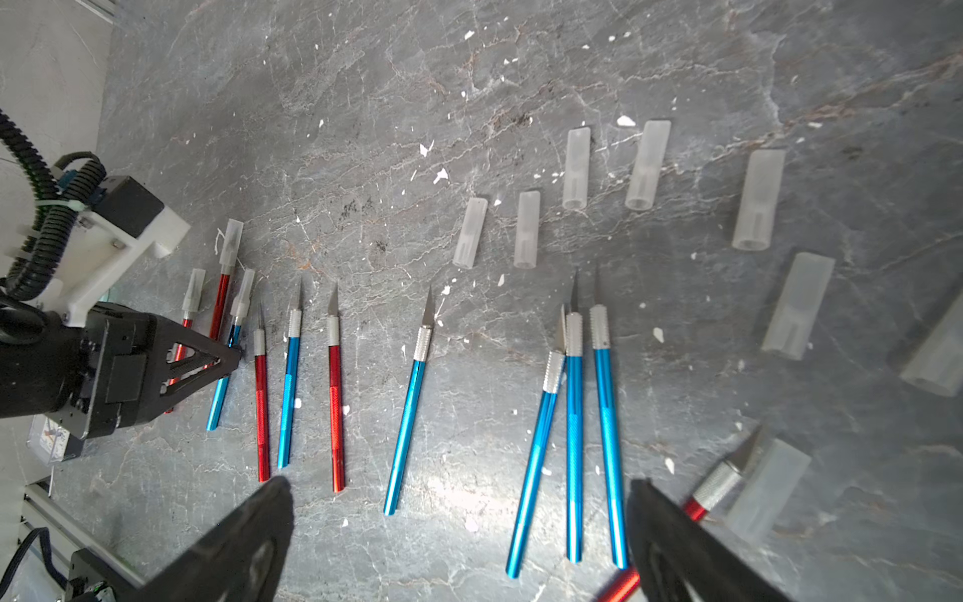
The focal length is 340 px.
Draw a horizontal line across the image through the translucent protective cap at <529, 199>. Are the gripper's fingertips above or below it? below
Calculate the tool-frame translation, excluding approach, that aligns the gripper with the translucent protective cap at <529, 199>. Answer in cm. 3.6 centimetres to the right / 5.0 centimetres up
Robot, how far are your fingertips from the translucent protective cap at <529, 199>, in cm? around 14.8 centimetres
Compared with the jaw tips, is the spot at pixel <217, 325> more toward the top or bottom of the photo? top
